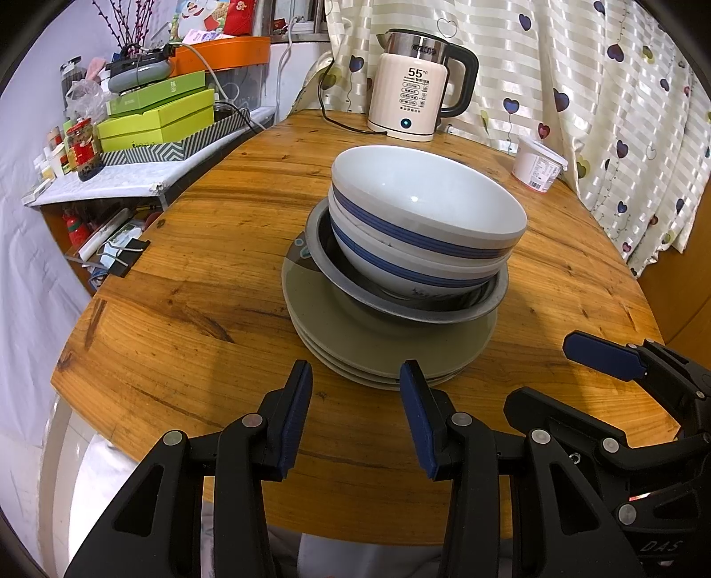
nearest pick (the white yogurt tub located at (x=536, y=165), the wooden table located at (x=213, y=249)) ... the wooden table
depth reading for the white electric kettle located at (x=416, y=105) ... 16.4 in
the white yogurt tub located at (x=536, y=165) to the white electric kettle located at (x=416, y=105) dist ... 10.2 in
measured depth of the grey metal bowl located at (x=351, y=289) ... 5.0 in
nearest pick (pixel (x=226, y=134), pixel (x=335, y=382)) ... pixel (x=335, y=382)
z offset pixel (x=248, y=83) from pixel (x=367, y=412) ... 13.5 in
